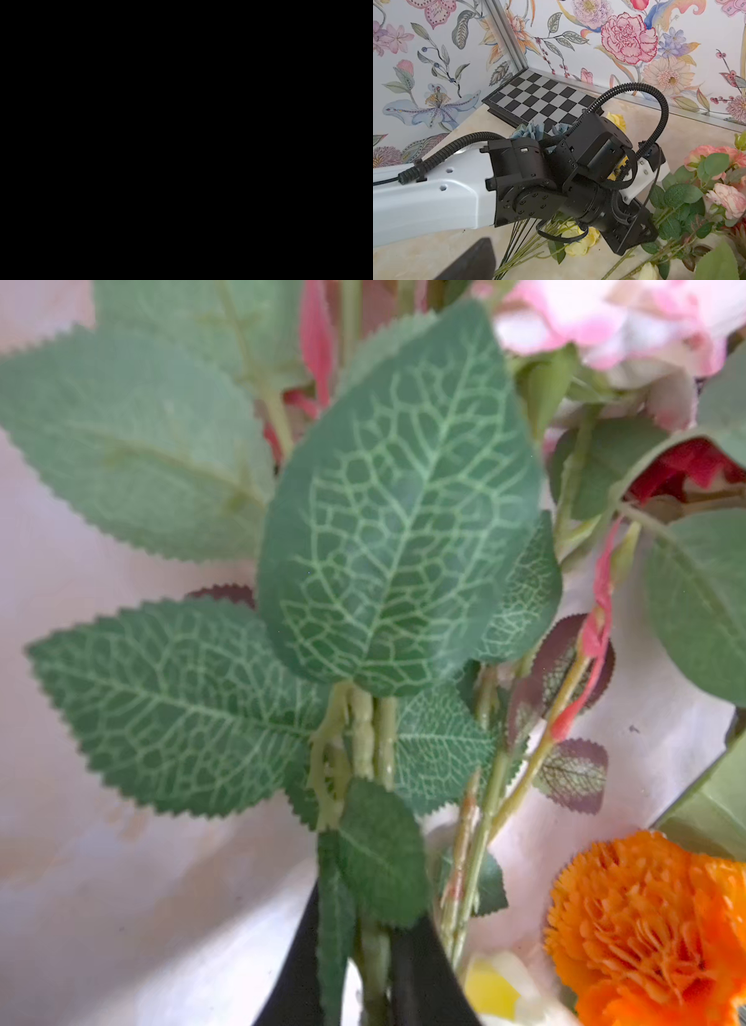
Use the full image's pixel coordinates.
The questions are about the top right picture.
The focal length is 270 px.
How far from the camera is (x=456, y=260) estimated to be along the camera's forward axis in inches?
3.69

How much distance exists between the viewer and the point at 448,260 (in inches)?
23.01

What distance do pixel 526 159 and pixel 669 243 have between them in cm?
28.9

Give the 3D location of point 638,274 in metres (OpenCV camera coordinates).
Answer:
(0.130, 0.199, 0.438)

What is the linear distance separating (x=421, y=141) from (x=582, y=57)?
1.585 ft

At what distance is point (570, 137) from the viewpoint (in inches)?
11.55

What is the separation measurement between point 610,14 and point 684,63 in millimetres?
198

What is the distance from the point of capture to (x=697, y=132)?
0.560m

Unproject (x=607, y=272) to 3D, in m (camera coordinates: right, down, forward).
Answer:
(0.083, 0.198, 0.454)

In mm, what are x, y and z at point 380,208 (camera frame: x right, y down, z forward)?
(-124, 44, 239)

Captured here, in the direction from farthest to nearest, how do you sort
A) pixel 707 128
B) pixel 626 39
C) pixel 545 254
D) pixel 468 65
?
pixel 468 65
pixel 626 39
pixel 707 128
pixel 545 254

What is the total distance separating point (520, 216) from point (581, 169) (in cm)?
6.9

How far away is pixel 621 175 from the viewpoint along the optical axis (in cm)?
30.8

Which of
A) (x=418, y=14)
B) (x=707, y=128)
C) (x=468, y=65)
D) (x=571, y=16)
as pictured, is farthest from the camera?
(x=468, y=65)

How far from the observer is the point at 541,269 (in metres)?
0.504

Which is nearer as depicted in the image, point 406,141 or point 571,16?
point 571,16

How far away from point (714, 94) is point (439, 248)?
62.9 centimetres

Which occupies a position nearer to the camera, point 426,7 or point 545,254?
point 545,254

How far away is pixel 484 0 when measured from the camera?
0.822m

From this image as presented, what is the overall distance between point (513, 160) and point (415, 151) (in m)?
0.655

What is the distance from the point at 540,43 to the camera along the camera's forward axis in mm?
828

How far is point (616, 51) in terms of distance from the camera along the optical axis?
639mm
